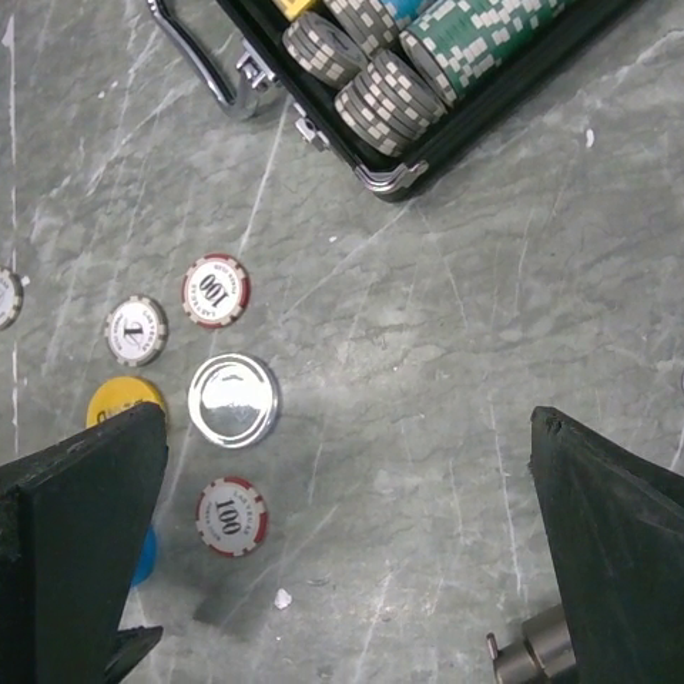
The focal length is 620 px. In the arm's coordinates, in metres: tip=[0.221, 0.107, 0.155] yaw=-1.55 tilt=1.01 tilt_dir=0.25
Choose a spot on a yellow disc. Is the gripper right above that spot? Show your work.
Yellow disc: at (107, 395)
Spot straight below the gripper: (466, 408)
Offset right in the image ≈ -0.200 m
Offset up in the image ≈ 0.007 m
Image right, in the arm's axes = (cos(yaw), sin(yaw)) = (cos(-1.55), sin(-1.55)) = (0.021, -1.000)
Image up, in the arm's axes = (-sin(yaw), cos(yaw)) = (1.000, 0.021)
Move = offset right × image right + offset up × image up = -0.200 × (0.021, -1.000) + 0.007 × (1.000, 0.021) = (0.003, 0.200) m
New position = tip + move = (0.221, 0.107) + (0.003, 0.200) = (0.224, 0.307) m
Distance to move = √(0.003² + 0.200²) = 0.200 m
Lined up (within 0.02 m)? 0.200 ≥ 0.02, so no
